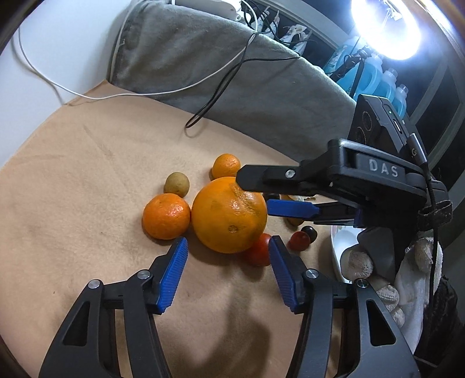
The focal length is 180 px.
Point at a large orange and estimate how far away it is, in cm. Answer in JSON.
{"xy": [228, 215], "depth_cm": 12.1}
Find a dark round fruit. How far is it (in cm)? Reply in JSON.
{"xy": [309, 230], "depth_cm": 21.3}
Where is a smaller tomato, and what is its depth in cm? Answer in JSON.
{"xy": [299, 242], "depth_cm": 19.3}
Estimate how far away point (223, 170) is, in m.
0.203
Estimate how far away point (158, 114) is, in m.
0.255
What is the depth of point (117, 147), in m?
0.177
